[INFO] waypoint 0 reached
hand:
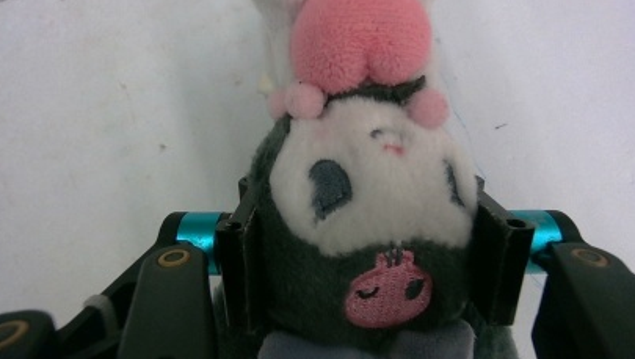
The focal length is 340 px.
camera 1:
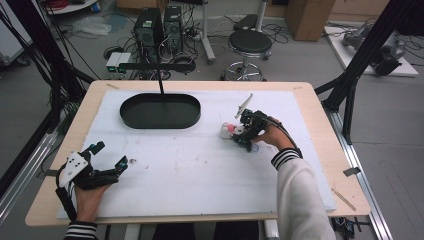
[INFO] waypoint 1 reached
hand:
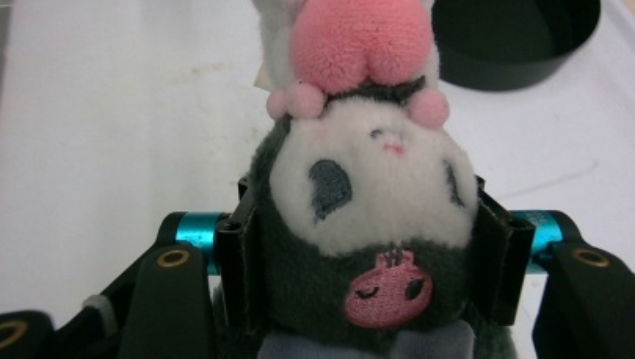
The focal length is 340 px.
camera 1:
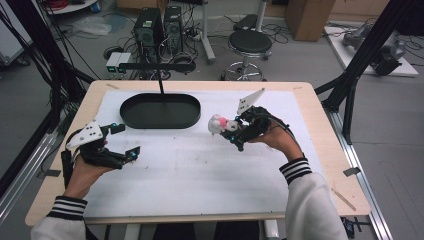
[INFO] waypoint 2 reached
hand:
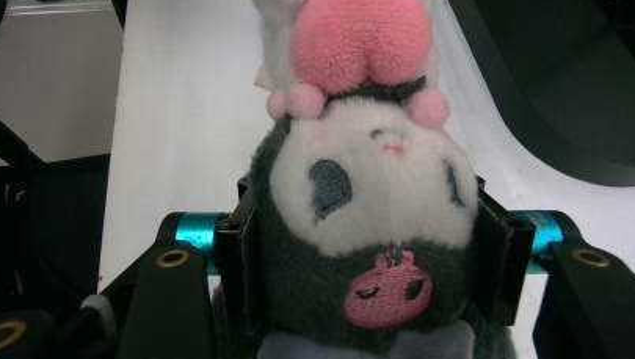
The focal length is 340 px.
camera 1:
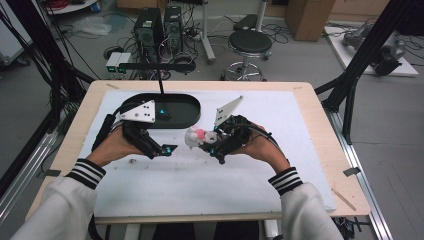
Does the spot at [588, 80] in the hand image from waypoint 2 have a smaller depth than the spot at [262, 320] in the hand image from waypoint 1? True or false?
false
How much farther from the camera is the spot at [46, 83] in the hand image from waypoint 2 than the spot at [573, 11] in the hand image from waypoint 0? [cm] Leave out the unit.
96.2
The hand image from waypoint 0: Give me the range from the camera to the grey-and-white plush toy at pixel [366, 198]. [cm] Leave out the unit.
5.6
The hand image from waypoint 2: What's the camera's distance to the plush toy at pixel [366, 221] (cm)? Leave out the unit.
5.5
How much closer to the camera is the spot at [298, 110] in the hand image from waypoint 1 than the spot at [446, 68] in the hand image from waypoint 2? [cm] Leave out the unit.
22.1
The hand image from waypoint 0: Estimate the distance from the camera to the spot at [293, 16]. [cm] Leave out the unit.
6.5
